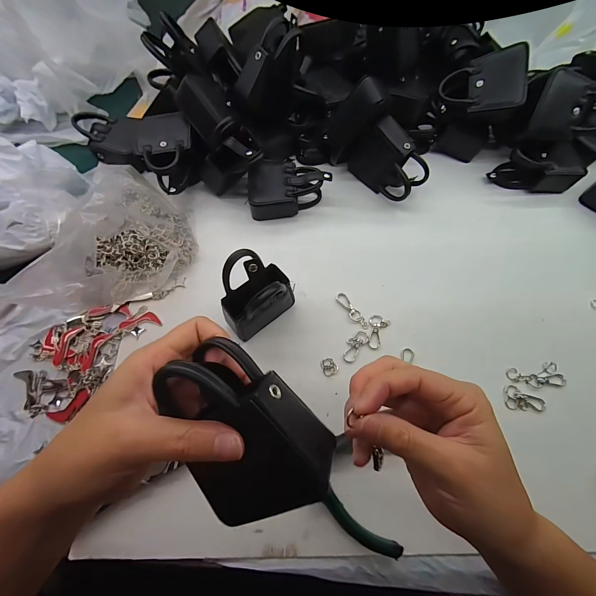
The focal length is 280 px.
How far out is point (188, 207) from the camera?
0.39 metres

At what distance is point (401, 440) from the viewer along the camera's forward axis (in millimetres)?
153

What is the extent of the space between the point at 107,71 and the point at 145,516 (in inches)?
23.92

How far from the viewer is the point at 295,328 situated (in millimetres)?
329

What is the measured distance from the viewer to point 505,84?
1.144 ft

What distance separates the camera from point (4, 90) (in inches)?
16.51

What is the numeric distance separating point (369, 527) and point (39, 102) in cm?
68.9

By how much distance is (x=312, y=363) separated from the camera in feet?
1.03

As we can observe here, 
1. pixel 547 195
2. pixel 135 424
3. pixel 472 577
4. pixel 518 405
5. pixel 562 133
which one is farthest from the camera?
pixel 547 195

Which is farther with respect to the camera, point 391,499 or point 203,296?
point 203,296

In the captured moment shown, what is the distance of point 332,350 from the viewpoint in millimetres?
320

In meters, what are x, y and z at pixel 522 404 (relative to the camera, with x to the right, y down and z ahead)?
(0.235, 0.111, 0.298)

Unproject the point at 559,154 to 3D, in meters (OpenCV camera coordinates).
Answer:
(0.352, -0.193, 0.383)

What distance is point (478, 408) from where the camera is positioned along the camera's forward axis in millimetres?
164

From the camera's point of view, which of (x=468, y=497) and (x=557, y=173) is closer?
(x=468, y=497)

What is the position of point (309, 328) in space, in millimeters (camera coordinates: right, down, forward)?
(13, 35, 329)

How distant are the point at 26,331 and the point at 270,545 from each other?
0.34m

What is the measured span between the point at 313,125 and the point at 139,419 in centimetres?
40.8

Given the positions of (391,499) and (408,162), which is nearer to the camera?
(391,499)

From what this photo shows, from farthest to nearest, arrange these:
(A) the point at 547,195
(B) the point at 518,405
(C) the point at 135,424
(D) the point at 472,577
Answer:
(A) the point at 547,195 → (B) the point at 518,405 → (D) the point at 472,577 → (C) the point at 135,424

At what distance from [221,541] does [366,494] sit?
13.7 cm

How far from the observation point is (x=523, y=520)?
15.4cm

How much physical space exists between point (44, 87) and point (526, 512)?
27.98 inches
